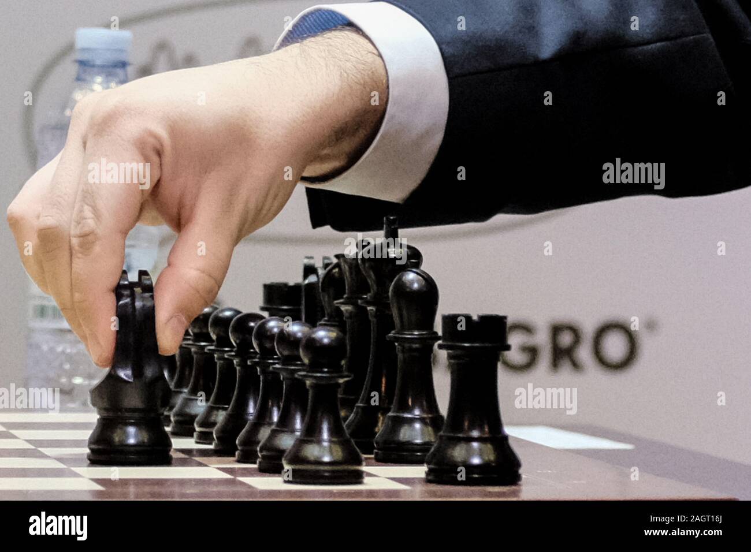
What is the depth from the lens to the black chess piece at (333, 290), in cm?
107.8
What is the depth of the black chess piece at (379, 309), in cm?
103.5
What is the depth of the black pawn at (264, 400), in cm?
100.4
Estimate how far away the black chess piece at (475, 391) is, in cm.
94.3
